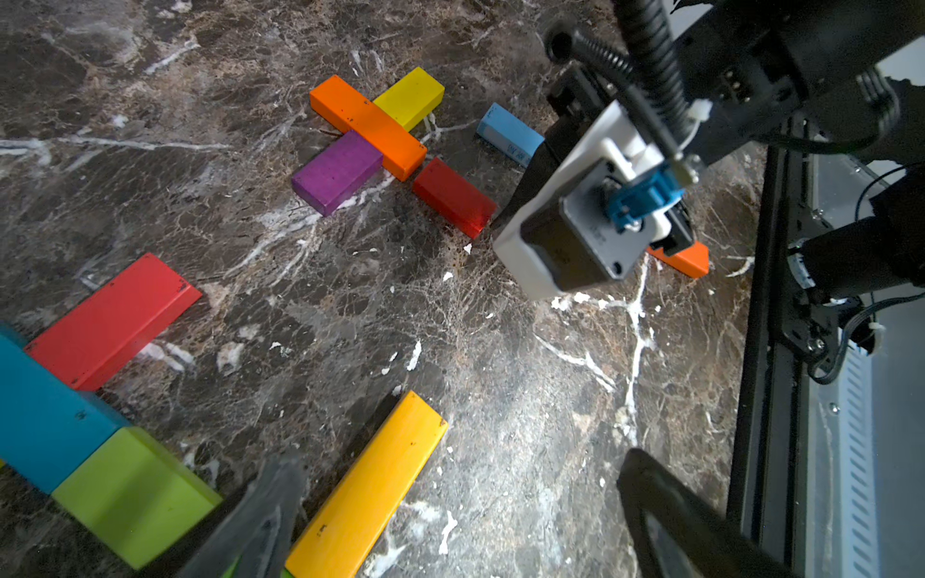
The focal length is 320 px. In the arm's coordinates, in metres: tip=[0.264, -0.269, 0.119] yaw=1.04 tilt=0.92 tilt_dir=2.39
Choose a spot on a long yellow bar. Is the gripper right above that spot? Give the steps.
Long yellow bar: at (364, 485)
Spot straight below the gripper: (409, 450)
Error right in the picture ≈ -0.023 m
Error up in the picture ≈ -0.015 m
Picture right, in the arm's axes = (cos(yaw), sin(yaw)) = (cos(1.04), sin(1.04)) = (0.506, 0.862)
Picture up, in the arm's axes = (-sin(yaw), cos(yaw)) = (-0.862, 0.506)
Move = error right × picture right + error up × picture up = -0.023 × (0.506, 0.862) + (-0.015) × (-0.862, 0.506) = (0.001, -0.027) m
New position = tip + move = (0.264, -0.269) + (0.001, -0.027) = (0.265, -0.296) m
Length of the move = √(0.001² + (-0.027)²) = 0.027 m
Lined up (within 0.02 m)? 0.027 ≥ 0.02, so no
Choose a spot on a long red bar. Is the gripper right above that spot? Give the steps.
Long red bar: at (112, 321)
Spot straight below the gripper: (409, 450)
Error right in the picture ≈ -0.148 m
Error up in the picture ≈ 0.055 m
Picture right, in the arm's axes = (cos(yaw), sin(yaw)) = (cos(1.04), sin(1.04)) = (0.506, 0.862)
Picture up, in the arm's axes = (-sin(yaw), cos(yaw)) = (-0.862, 0.506)
Move = error right × picture right + error up × picture up = -0.148 × (0.506, 0.862) + 0.055 × (-0.862, 0.506) = (-0.122, -0.100) m
New position = tip + move = (0.264, -0.269) + (-0.122, -0.100) = (0.142, -0.369) m
Length of the move = √((-0.122)² + (-0.100)²) = 0.158 m
Lined up (within 0.02 m)? 0.158 ≥ 0.02, so no
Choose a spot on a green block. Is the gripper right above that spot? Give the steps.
Green block: at (133, 492)
Spot straight below the gripper: (409, 450)
Error right in the picture ≈ -0.118 m
Error up in the picture ≈ -0.014 m
Picture right, in the arm's axes = (cos(yaw), sin(yaw)) = (cos(1.04), sin(1.04)) = (0.506, 0.862)
Picture up, in the arm's axes = (-sin(yaw), cos(yaw)) = (-0.862, 0.506)
Move = error right × picture right + error up × picture up = -0.118 × (0.506, 0.862) + (-0.014) × (-0.862, 0.506) = (-0.048, -0.109) m
New position = tip + move = (0.264, -0.269) + (-0.048, -0.109) = (0.216, -0.378) m
Length of the move = √((-0.048)² + (-0.109)²) = 0.119 m
Lined up (within 0.02 m)? 0.119 ≥ 0.02, so no
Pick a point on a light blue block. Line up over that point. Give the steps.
Light blue block: at (509, 133)
Spot straight below the gripper: (409, 450)
Error right in the picture ≈ 0.074 m
Error up in the picture ≈ 0.230 m
Picture right, in the arm's axes = (cos(yaw), sin(yaw)) = (cos(1.04), sin(1.04)) = (0.506, 0.862)
Picture up, in the arm's axes = (-sin(yaw), cos(yaw)) = (-0.862, 0.506)
Move = error right × picture right + error up × picture up = 0.074 × (0.506, 0.862) + 0.230 × (-0.862, 0.506) = (-0.161, 0.180) m
New position = tip + move = (0.264, -0.269) + (-0.161, 0.180) = (0.103, -0.089) m
Length of the move = √((-0.161)² + 0.180²) = 0.241 m
Already lined up (within 0.02 m)? 0.241 ≥ 0.02, so no
